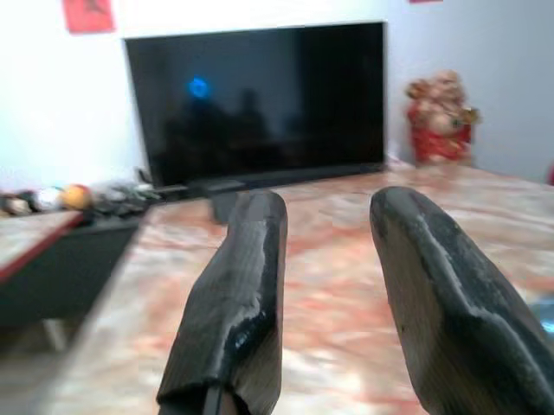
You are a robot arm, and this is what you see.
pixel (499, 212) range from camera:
0.602 m
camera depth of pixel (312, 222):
0.650 m
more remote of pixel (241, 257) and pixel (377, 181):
Pixel (377, 181)
